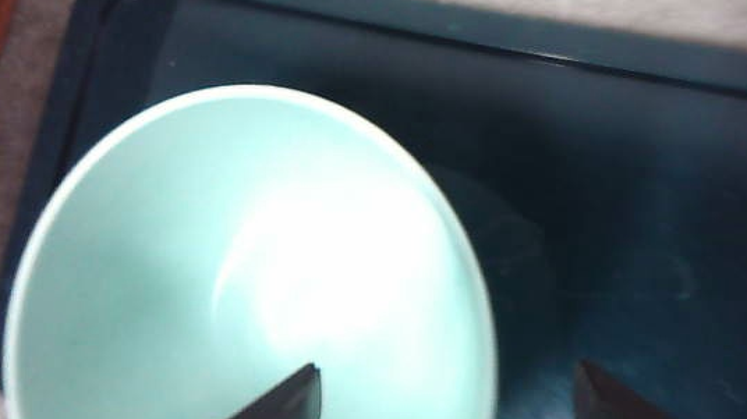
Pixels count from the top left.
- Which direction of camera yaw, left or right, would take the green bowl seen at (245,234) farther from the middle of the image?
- Right.
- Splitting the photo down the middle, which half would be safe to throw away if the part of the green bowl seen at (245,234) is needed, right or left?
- Right.
